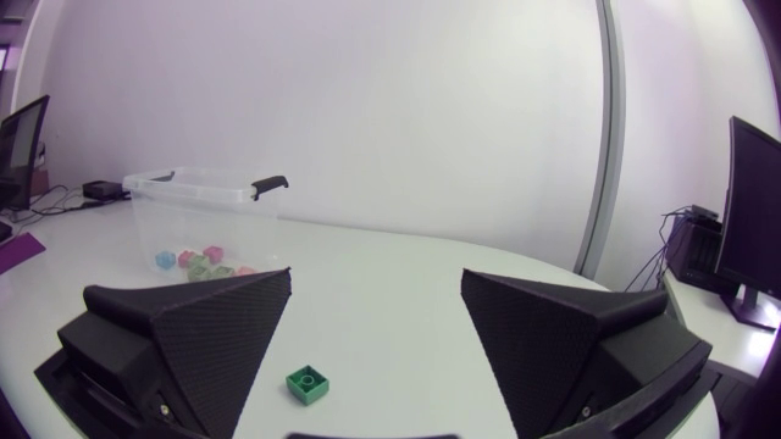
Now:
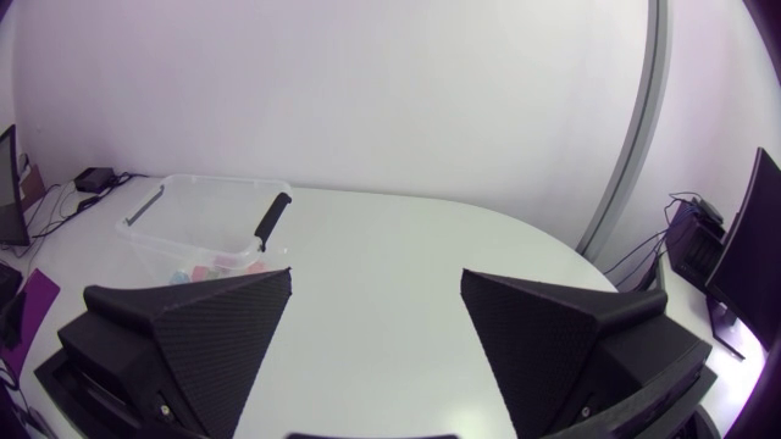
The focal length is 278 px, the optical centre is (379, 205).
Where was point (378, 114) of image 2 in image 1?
[373, 151]
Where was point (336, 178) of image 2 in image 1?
[332, 214]
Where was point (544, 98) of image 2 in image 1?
[523, 134]
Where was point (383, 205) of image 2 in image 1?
[376, 237]
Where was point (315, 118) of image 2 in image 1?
[317, 154]
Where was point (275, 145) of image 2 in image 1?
hidden
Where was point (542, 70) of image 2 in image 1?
[518, 108]
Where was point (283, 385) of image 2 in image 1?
hidden
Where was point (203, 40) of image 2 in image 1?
[228, 76]
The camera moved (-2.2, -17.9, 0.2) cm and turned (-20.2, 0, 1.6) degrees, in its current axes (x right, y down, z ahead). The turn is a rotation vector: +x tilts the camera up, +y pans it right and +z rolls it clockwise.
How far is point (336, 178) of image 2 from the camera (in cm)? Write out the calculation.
In image 1: (332, 214)
Lens distortion: small
With the camera's turn undone = (332, 214) rotated by (20.2, 0, -1.6) degrees = (328, 114)
Disparity in y = 114 - 178 = -64 px
Pixels from centre = 114 - 205 = -91 px
Depth = (focal length * move down - pixels from centre * move ahead) / disparity = (278 * (-17.9) - (-91) * 0.2) / (-64) = (-4976.2 - (-18.2)) / (-64) = -4958 / (-64) = 77.5 cm
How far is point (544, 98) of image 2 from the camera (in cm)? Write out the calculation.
In image 1: (523, 134)
Lens distortion: too large to triangulate
Depth by eye: about 61.8 cm
